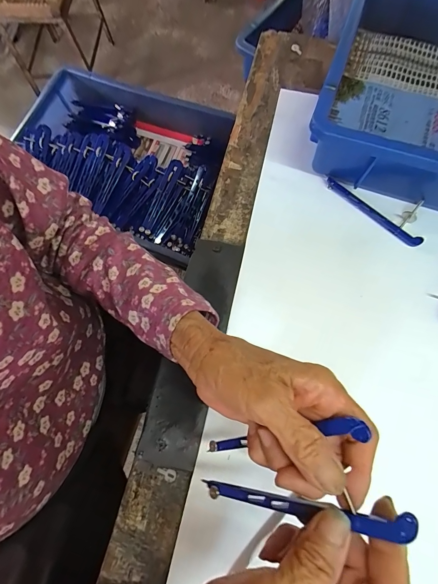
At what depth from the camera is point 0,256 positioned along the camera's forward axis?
203 mm

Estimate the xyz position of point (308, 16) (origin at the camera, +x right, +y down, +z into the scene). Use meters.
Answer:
(0.157, -0.481, 0.543)

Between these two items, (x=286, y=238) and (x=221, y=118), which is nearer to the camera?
(x=286, y=238)

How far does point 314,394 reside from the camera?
0.557ft

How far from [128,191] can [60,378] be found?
0.317 m

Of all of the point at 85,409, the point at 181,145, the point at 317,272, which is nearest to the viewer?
the point at 85,409

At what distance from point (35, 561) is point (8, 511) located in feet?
0.426

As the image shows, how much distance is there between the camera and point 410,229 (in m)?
0.340

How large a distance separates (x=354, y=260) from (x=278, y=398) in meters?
0.252

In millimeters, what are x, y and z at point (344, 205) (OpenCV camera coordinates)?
(141, -98, 349)

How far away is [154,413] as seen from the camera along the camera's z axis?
274 mm

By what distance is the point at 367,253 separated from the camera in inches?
13.74

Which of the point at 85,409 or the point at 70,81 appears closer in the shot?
the point at 85,409

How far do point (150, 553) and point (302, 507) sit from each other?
0.158 meters

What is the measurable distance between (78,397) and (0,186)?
0.628 feet

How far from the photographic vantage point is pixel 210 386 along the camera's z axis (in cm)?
18.4

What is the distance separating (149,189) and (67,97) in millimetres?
319

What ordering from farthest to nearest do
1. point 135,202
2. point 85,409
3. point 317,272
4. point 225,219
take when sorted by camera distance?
point 135,202 → point 317,272 → point 225,219 → point 85,409

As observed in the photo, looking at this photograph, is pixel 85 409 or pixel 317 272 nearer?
pixel 85 409

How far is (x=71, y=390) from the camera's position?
0.290 meters

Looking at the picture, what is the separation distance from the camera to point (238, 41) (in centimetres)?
55.8

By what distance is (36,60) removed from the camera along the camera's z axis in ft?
4.984

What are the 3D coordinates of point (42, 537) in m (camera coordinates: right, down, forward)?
(-0.176, 0.245, 0.310)
